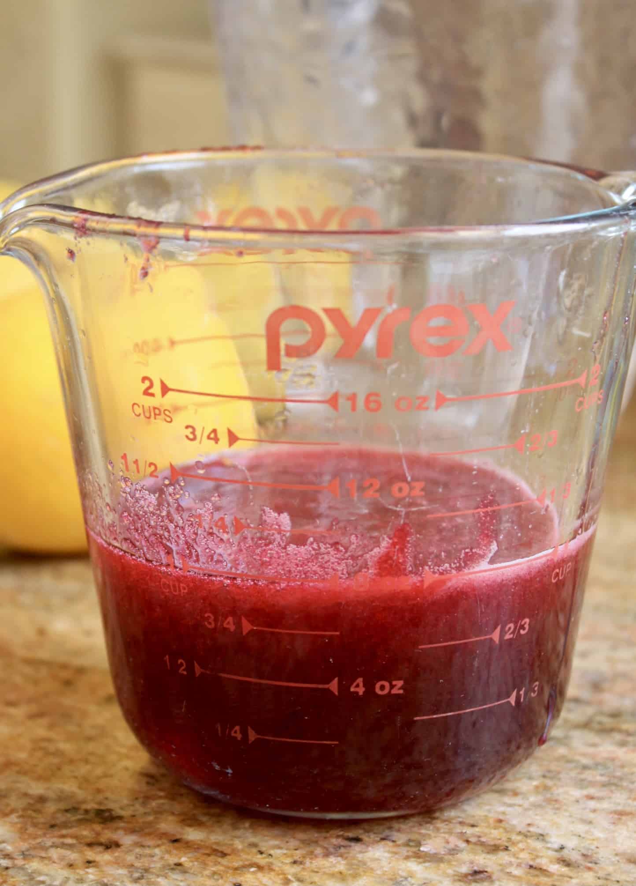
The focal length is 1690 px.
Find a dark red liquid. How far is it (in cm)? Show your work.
Location: (339, 626)
Endpoints: (105, 626), (573, 630)
Apparent size = sqrt((573 - 105)^2 + (630 - 626)^2) = 468 px
Actual size ≈ 8.4 cm
Depth = focal length * actual size / apparent size = 1690 * 8.4 / 468 = 30.3 cm
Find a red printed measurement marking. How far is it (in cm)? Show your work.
Location: (250, 398)
Endpoints: (161, 389), (337, 403)
Apparent size = sqrt((337 - 161)^2 + (403 - 389)^2) = 177 px
Actual size ≈ 3.2 cm
Depth = focal length * actual size / apparent size = 1690 * 3.2 / 177 = 30.6 cm
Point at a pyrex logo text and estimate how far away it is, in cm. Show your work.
Location: (419, 330)
Endpoints: (265, 335), (501, 326)
Apparent size = sqrt((501 - 265)^2 + (335 - 326)^2) = 236 px
Actual size ≈ 4.0 cm
Depth = focal length * actual size / apparent size = 1690 * 4.0 / 236 = 28.6 cm
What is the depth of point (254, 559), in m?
0.298
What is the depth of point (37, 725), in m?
0.363
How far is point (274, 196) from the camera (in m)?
0.387
